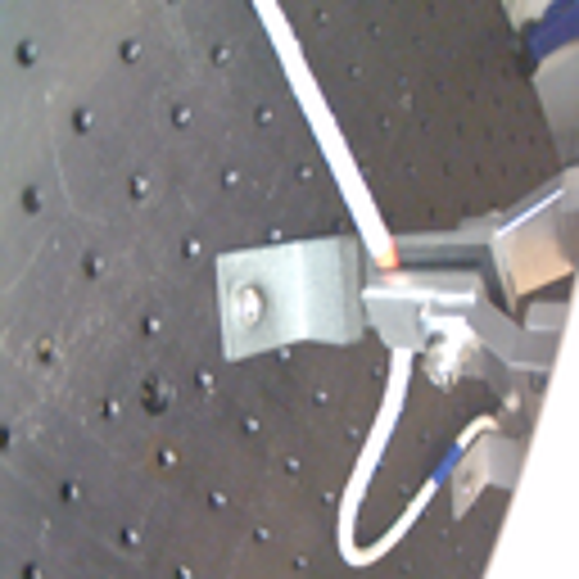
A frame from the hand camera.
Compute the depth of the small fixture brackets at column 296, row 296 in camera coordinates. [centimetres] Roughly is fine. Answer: It's 19 cm away.
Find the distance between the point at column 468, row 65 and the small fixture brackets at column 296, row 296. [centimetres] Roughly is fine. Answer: ~17 cm
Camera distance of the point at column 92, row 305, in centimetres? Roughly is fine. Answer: Approximately 14 cm.
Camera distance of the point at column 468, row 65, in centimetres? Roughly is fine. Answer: 27 cm.
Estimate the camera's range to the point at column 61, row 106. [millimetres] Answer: The camera is 133 mm from the point at column 61, row 106.
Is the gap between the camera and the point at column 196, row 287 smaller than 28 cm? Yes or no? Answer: Yes.
